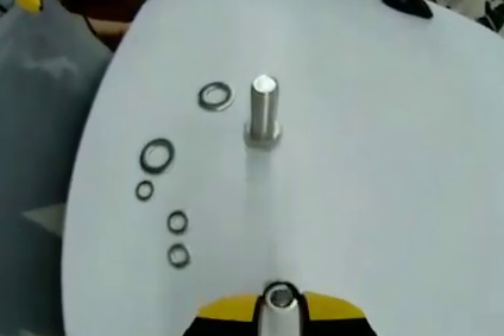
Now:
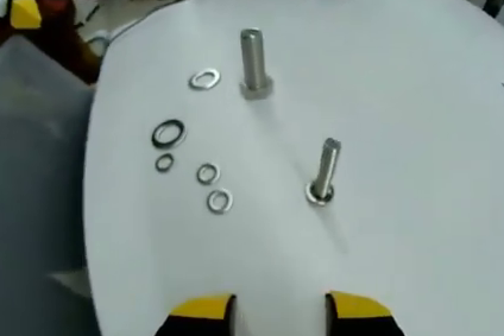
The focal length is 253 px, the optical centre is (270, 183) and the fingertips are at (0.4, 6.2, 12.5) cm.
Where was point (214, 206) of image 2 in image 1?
[174, 259]
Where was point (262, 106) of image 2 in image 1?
[261, 158]
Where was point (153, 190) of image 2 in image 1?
[127, 218]
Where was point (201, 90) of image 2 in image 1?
[208, 110]
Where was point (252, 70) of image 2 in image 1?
[260, 122]
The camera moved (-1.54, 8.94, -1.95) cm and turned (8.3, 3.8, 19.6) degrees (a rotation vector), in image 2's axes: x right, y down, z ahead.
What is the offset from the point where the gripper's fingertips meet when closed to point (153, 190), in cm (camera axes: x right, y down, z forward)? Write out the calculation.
In image 1: (127, 218)
Lens distortion: too large to triangulate
Depth by eye ≈ 19.0 cm
Right of the camera ≈ -9.5 cm
Down from the camera ≈ 0.6 cm
From the fingertips = (right, down, depth) − fingertips = (-9.5, 0.6, 19.0) − (0.4, 6.2, 12.5) = (-9.9, -5.6, 6.5) cm
Would the fingertips close on that exact spot? no
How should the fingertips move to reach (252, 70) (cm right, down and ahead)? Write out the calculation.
In image 1: (260, 122)
Lens distortion: too large to triangulate
Depth by eye ≈ 21.1 cm
Right of the camera ≈ -1.6 cm
Down from the camera ≈ -10.2 cm
From the fingertips = (right, down, depth) − fingertips = (-1.6, -10.2, 21.1) − (0.4, 6.2, 12.5) = (-2.0, -16.4, 8.6) cm
Would the fingertips close on that exact spot? no
